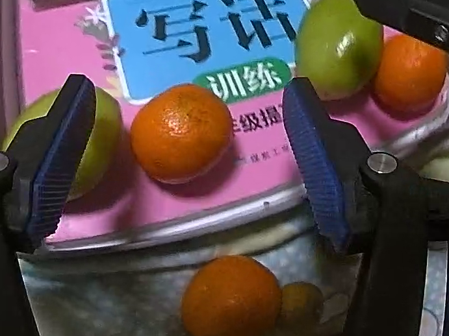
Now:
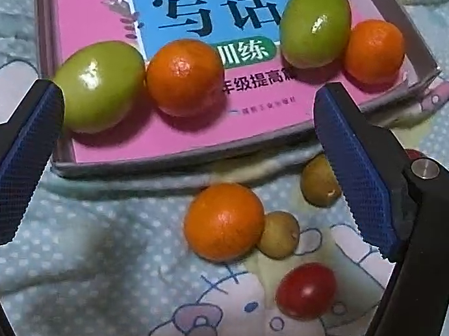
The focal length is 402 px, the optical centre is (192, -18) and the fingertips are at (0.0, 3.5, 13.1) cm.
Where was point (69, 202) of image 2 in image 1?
[37, 287]
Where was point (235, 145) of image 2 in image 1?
[242, 207]
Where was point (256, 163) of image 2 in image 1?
[268, 229]
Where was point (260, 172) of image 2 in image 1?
[273, 239]
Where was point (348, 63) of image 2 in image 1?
[380, 87]
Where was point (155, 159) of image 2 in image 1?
[142, 231]
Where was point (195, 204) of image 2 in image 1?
[194, 280]
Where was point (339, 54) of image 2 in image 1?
[370, 78]
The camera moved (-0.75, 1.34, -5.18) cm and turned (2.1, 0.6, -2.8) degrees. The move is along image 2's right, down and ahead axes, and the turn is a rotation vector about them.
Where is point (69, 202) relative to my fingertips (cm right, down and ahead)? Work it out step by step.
In image 1: (37, 287)
Lens distortion: too large to triangulate
Depth by eye ≈ 15.4 cm
Right of the camera ≈ -5.5 cm
Down from the camera ≈ 9.8 cm
From the fingertips = (right, down, depth) - fingertips = (-5.5, 9.8, 15.4) - (0.0, 3.5, 13.1) = (-5.5, 6.3, 2.3) cm
If I closed now, would that point be between the fingertips? no
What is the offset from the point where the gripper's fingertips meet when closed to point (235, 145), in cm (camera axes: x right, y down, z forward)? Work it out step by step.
In image 1: (242, 207)
Lens distortion: too large to triangulate
Depth by eye ≈ 16.5 cm
Right of the camera ≈ 1.9 cm
Down from the camera ≈ 7.2 cm
From the fingertips = (right, down, depth) - fingertips = (1.9, 7.2, 16.5) - (0.0, 3.5, 13.1) = (1.9, 3.7, 3.4) cm
If I closed now, would that point be between the fingertips? no
